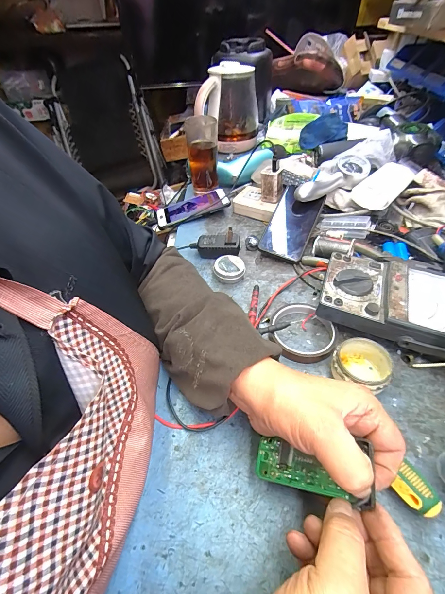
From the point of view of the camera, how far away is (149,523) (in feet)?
0.851

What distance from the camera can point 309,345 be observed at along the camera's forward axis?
0.387 meters

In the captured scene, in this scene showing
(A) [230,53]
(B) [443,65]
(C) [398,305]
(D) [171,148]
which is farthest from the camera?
(D) [171,148]

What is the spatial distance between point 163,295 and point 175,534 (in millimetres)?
224

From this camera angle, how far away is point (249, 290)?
46.3 cm

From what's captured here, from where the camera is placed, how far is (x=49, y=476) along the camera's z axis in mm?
154

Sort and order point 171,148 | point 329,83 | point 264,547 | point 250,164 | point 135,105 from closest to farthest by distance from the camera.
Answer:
point 264,547 < point 250,164 < point 329,83 < point 171,148 < point 135,105

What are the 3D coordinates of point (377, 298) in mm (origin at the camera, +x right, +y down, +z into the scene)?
(198, 2, 372)

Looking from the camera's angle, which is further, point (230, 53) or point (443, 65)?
point (230, 53)

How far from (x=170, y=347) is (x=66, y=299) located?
0.428 feet

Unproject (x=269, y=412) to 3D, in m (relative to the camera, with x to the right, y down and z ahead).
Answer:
(0.038, 0.093, 0.234)

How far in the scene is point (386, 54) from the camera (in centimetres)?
100.6

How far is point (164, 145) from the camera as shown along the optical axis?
4.437 ft

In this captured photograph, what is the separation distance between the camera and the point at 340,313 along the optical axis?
0.366 metres

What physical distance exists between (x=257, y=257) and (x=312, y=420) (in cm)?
34.4

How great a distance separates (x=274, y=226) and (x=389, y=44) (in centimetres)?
73.8

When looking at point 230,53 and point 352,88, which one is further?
point 352,88

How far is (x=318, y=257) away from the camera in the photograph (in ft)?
1.602

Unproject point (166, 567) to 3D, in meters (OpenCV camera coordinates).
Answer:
(-0.046, 0.222, 0.239)

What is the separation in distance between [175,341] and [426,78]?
3.304 feet

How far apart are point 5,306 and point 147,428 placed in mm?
155

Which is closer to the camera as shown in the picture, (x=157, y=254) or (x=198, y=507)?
(x=198, y=507)

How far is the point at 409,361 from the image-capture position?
1.185 feet
